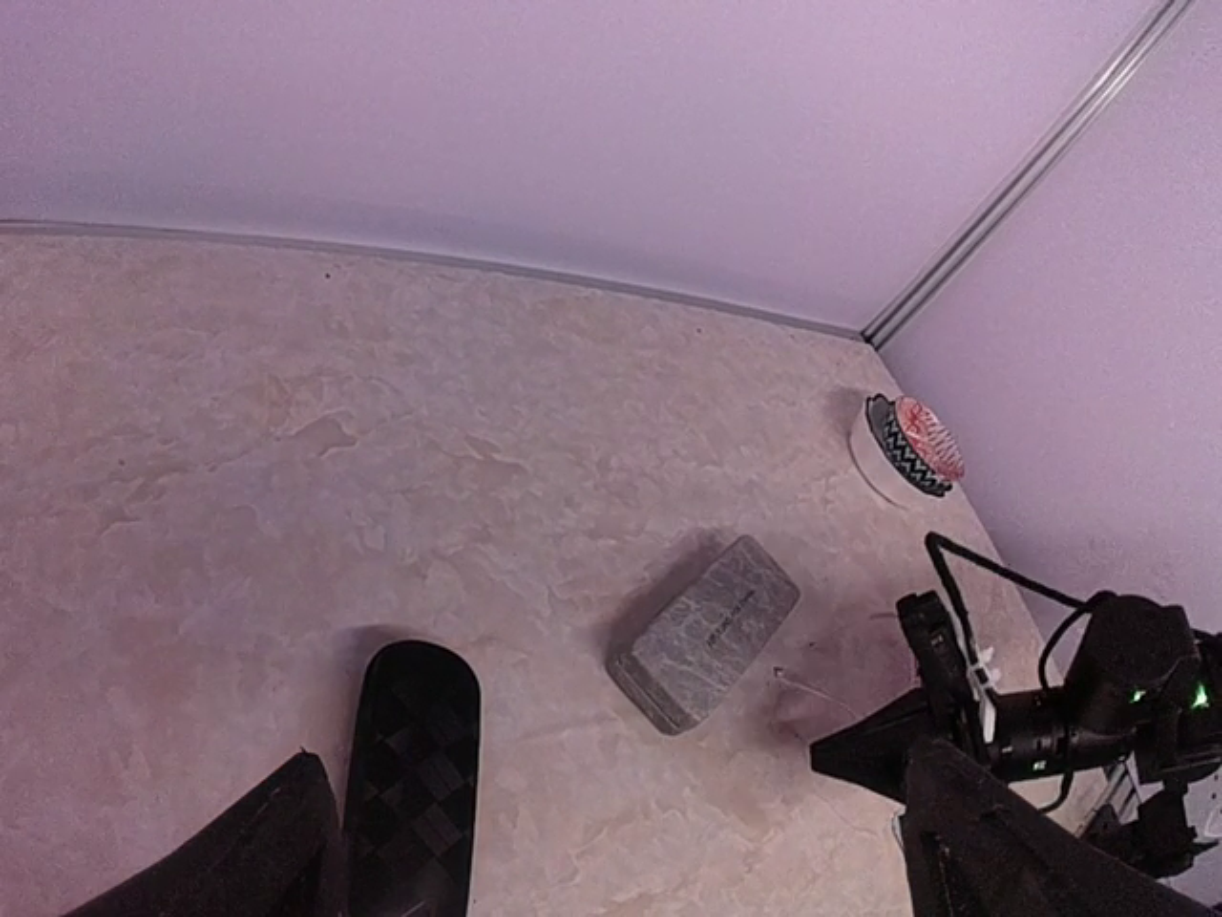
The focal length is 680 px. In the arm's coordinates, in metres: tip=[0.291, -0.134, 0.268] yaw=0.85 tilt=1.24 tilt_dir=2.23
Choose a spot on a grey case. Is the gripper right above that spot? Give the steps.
Grey case: pixel (697, 648)
Where the gripper would land: (377, 888)
Error right in the image: about 0.179 m
Error up in the image: about 0.163 m
Image right, in the arm's axes = (cos(yaw), sin(yaw)) = (cos(0.85), sin(0.85)) = (0.660, 0.751)
Image up, in the arm's axes = (-sin(yaw), cos(yaw)) = (-0.751, 0.660)
Move = error right * image right + error up * image up = 0.179 * (0.660, 0.751) + 0.163 * (-0.751, 0.660) = (-0.004, 0.242) m
New position = tip + move = (0.291, -0.134) + (-0.004, 0.242) = (0.287, 0.108) m
Length of the move = sqrt((-0.004)^2 + 0.242^2) = 0.242 m
Lined up (within 0.02 m)? 0.242 >= 0.02, so no
